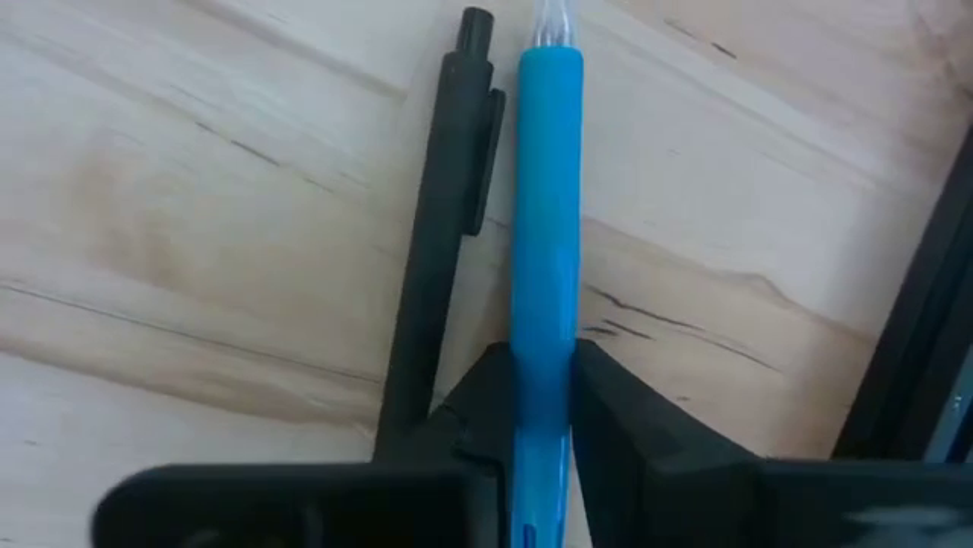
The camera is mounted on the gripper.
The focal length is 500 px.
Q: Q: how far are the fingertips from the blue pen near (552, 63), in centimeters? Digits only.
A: 6.0
